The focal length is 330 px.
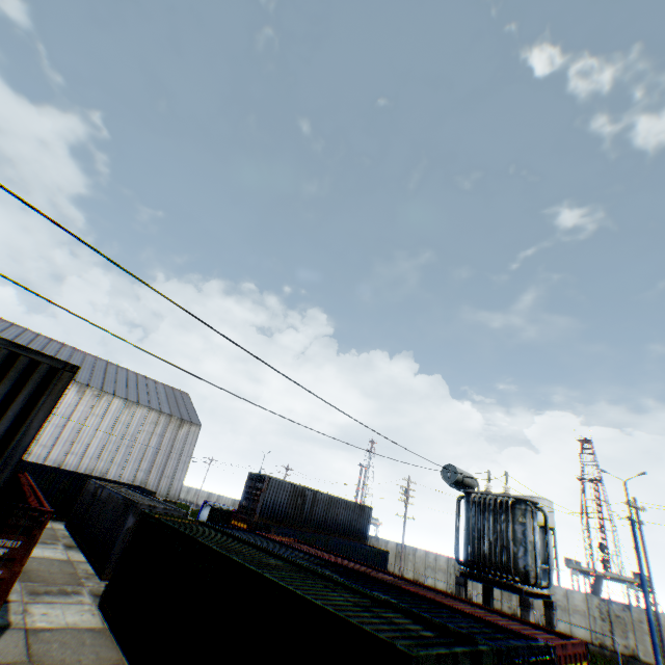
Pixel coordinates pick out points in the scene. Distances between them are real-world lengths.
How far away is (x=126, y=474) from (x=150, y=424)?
608 centimetres

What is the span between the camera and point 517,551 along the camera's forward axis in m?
11.8

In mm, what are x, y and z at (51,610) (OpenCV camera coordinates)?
(-8678, 8581, 10266)

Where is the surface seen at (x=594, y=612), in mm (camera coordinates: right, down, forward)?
(18839, 20107, 23875)

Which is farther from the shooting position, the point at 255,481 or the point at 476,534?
the point at 255,481

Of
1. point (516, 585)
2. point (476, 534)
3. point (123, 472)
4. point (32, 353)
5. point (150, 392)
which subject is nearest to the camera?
point (32, 353)

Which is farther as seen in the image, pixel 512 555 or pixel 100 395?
pixel 100 395

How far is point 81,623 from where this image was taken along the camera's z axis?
9906mm

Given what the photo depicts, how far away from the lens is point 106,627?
33.1 ft

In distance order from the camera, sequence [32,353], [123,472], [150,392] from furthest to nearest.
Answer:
[150,392] > [123,472] > [32,353]

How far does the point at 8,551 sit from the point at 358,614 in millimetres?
7737

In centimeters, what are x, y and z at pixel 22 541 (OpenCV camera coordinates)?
(-702, 474, 752)

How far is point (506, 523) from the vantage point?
489 inches

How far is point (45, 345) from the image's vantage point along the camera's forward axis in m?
42.6

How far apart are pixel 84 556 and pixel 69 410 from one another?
2586 centimetres

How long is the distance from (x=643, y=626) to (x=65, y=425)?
171ft

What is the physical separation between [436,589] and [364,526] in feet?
66.4

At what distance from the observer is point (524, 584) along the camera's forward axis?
1127cm

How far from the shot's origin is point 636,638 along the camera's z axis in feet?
72.3

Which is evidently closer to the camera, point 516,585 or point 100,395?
point 516,585

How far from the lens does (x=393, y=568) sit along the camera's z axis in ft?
116

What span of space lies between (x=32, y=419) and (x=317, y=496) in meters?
23.6

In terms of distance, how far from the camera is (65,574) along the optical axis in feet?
44.7
